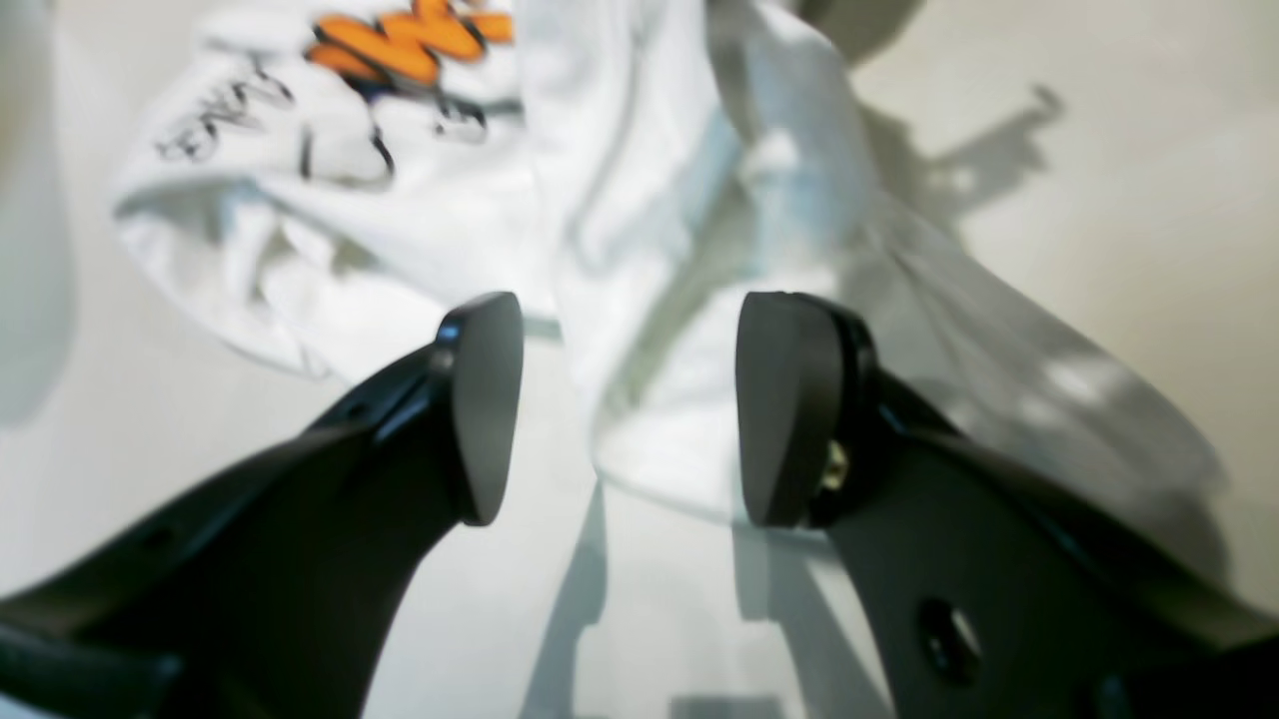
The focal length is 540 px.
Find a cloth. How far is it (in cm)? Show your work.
Pixel: (348, 161)
Edge pixels: (193, 63), (1180, 415)
Size in pixels = sqrt((1180 - 193)^2 + (415 - 63)^2) = 1048 px
Real size: about 40.6 cm
Distance = focal length * real size / size in pixels = 540 * 40.6 / 1048 = 20.9 cm
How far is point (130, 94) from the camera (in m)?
0.288
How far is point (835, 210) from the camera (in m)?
0.190
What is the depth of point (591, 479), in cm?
20.0
